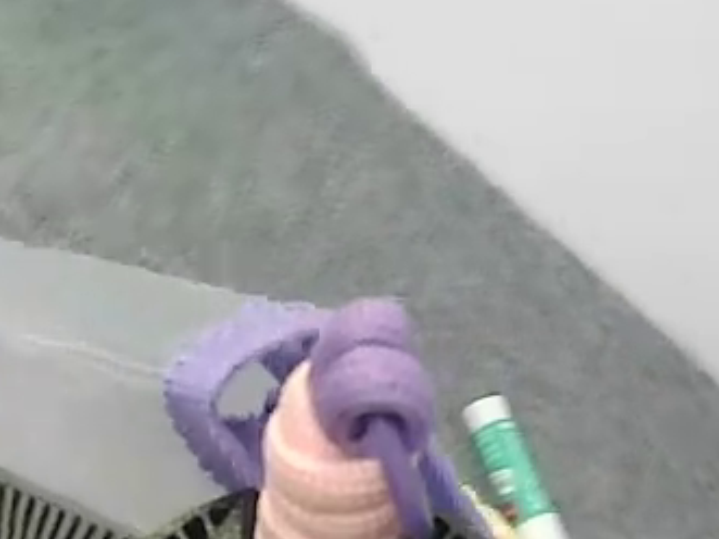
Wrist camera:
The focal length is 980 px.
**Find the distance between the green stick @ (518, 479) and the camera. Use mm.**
435 mm.

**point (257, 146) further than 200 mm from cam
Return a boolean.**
True

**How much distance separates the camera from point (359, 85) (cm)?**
58.7 cm.

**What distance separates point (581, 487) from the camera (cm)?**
45.5 cm.

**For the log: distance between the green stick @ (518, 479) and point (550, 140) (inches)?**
7.1 in.

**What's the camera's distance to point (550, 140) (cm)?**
51.4 cm.

